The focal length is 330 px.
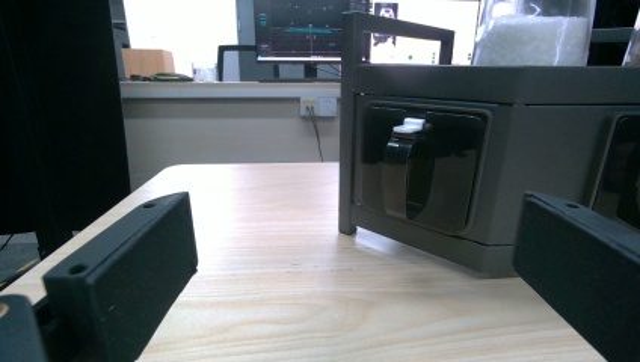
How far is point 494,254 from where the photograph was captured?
19.1 cm

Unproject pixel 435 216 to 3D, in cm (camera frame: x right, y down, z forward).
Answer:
(7.1, 2.1, 20.2)

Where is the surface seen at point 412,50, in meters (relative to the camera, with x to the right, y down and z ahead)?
(0.085, -0.121, 0.303)

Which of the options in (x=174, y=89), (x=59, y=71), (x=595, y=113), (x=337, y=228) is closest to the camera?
(x=595, y=113)

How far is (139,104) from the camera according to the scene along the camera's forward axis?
1456mm

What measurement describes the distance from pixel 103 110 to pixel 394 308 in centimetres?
132.1

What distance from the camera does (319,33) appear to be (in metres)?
1.75

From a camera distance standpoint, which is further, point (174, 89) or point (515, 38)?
point (174, 89)

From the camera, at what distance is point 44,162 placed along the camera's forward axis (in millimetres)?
1095

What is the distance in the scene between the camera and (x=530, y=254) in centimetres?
8.7

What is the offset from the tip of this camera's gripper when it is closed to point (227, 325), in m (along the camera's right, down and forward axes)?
(-0.056, 0.064, 0.049)

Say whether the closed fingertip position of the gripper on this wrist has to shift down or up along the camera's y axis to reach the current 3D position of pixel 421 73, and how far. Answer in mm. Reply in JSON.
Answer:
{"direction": "up", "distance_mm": 70}

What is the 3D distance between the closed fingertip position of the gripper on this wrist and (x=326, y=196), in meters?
0.23

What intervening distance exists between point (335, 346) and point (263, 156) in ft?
4.90

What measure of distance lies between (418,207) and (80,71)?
52.50 inches

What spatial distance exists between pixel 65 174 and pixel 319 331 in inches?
53.15

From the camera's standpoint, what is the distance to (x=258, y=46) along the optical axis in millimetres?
1731

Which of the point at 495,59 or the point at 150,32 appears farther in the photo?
the point at 150,32

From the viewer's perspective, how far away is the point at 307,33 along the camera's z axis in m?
1.74

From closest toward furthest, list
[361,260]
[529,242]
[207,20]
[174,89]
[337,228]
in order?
1. [529,242]
2. [361,260]
3. [337,228]
4. [174,89]
5. [207,20]

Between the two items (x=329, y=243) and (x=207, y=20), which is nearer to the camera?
(x=329, y=243)

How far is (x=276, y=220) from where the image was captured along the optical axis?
0.28m

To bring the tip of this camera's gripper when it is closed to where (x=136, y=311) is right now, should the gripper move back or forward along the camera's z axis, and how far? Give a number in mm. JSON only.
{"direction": "back", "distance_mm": 48}

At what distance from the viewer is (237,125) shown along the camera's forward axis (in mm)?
1543

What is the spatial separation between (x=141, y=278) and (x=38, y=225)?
1394 mm

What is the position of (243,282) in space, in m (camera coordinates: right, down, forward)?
(-0.046, 0.061, 0.197)

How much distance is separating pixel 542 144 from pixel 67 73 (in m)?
1.40
